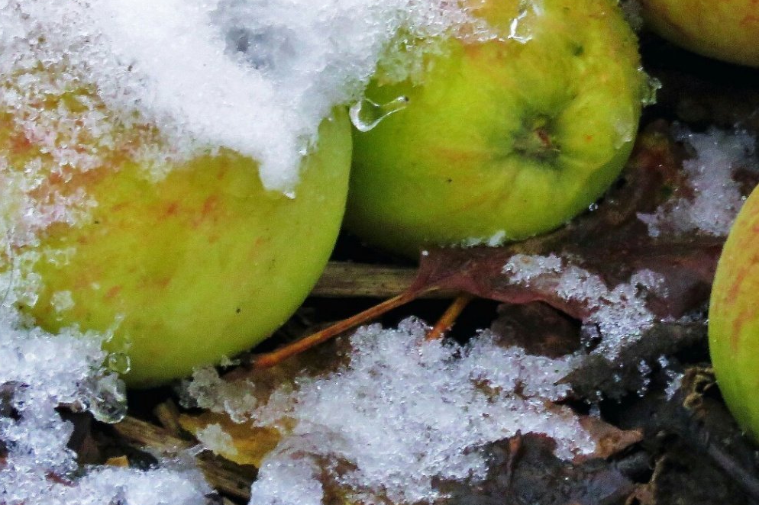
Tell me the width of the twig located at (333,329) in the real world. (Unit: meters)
0.002 m.
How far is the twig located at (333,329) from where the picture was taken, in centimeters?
30.5 cm.
